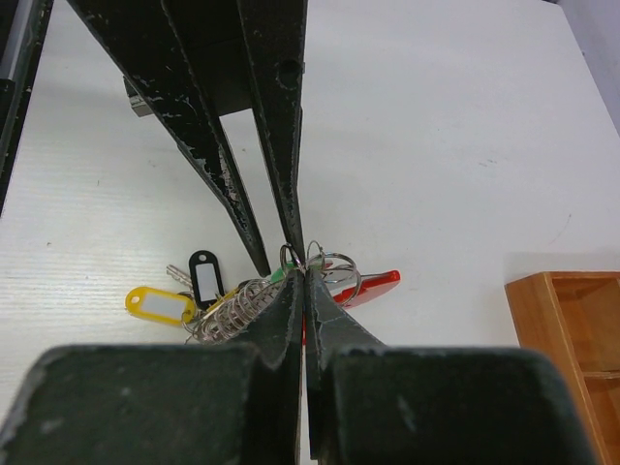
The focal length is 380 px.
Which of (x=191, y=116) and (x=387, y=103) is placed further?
(x=387, y=103)

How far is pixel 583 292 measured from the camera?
37.6 centimetres

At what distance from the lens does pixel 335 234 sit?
338mm

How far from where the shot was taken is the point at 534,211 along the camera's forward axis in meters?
0.419

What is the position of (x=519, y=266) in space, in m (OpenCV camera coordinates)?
(0.215, 0.034, 0.384)

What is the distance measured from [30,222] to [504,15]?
0.651 m

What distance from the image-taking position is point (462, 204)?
1.290 ft

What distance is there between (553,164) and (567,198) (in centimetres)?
4.6

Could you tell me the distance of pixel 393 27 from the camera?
47.2 centimetres

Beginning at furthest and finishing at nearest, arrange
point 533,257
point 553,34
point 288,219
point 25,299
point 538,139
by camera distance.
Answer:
point 553,34 > point 538,139 > point 533,257 > point 25,299 > point 288,219

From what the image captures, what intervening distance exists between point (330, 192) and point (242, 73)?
9.32 inches

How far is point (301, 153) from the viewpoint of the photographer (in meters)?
0.361

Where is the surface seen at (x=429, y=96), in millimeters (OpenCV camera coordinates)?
(141, -162, 443)

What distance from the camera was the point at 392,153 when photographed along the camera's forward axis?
1.289 feet

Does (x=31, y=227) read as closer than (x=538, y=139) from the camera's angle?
Yes

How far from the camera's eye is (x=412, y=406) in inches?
1.20

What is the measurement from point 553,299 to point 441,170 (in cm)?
16.4
